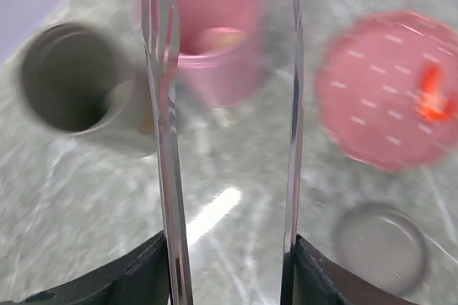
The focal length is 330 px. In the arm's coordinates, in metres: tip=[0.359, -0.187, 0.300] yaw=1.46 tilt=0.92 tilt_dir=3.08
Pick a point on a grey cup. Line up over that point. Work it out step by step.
Grey cup: at (81, 83)
Where the gripper would land: (254, 220)
Error right in the picture ~ -0.196 m
Error up in the picture ~ 0.154 m
Picture right, in the arm's axes = (cos(yaw), sin(yaw)) = (cos(1.46), sin(1.46)) = (0.111, 0.994)
Picture up, in the arm's axes = (-sin(yaw), cos(yaw)) = (-0.994, 0.111)
Move = error right * picture right + error up * picture up = -0.196 * (0.111, 0.994) + 0.154 * (-0.994, 0.111) = (-0.175, -0.178) m
Target = tip + move = (0.359, -0.187) + (-0.175, -0.178) = (0.184, -0.365) m
Length of the move = sqrt((-0.175)**2 + (-0.178)**2) = 0.250 m
Already lined up (within 0.02 m)? 0.250 >= 0.02, so no
